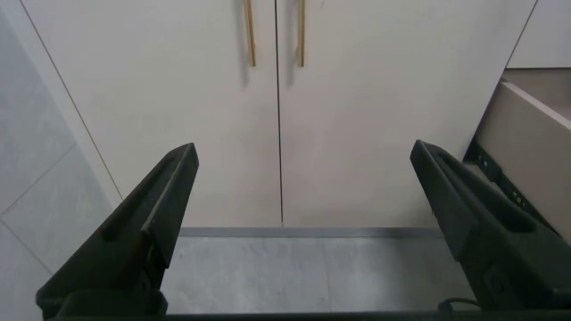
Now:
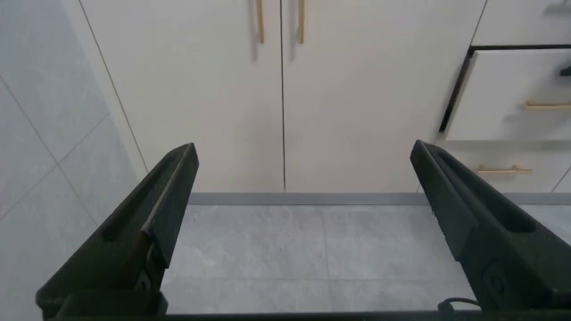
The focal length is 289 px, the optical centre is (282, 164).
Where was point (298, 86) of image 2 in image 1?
[298, 113]
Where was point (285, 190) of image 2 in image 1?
[283, 224]
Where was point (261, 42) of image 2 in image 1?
[253, 65]
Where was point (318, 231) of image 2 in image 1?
[320, 269]
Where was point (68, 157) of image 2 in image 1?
[16, 205]
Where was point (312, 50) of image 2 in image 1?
[315, 73]
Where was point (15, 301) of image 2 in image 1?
out of view
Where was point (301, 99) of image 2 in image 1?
[301, 128]
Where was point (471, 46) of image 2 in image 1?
[507, 69]
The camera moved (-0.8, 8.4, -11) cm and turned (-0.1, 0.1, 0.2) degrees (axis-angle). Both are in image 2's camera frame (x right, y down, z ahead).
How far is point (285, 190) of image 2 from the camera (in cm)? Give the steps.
In image 1: (283, 224)
Lens distortion: small
Without the rotation = (283, 224) rotated by (0.1, -0.1, -0.2) degrees = (283, 223)
Shift in y = 223 - 190 = 33 px
Pixels from centre = 223 - 164 = 59 px
Depth = (focal length * move down - pixels from centre * move ahead) / shift = (289 * 8.4 - 59 * (-11)) / 33 = (2427.6 - (-649)) / 33 = 3076.6 / 33 = 93.2 cm
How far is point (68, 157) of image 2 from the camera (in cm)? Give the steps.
In image 1: (16, 205)
Lens distortion: small
Without the rotation = (16, 205) rotated by (0.1, -0.1, -0.2) degrees = (15, 205)
Shift in x = 15 - 68 = -53 px
Pixels from centre = 15 - 282 = -267 px
Depth = (focal length * move right - pixels from centre * move ahead) / shift = (289 * (-0.8) - (-267) * (-11)) / (-53) = (-231.2 - 2937) / (-53) = -3168.2 / (-53) = 59.8 cm
